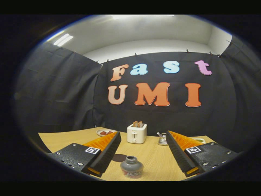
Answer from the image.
In this photo, of the wooden table at pixel (152, 158) and the small plate at pixel (104, 133), the one closer to the camera is the wooden table.
The z-distance from the camera to the white toaster at pixel (136, 133) is 56 centimeters.
Out of pixel (129, 138) and pixel (102, 110), the one further from the camera is pixel (102, 110).
In this photo, of the dark round coaster at pixel (119, 157) and pixel (112, 66), the more distant one is pixel (112, 66).
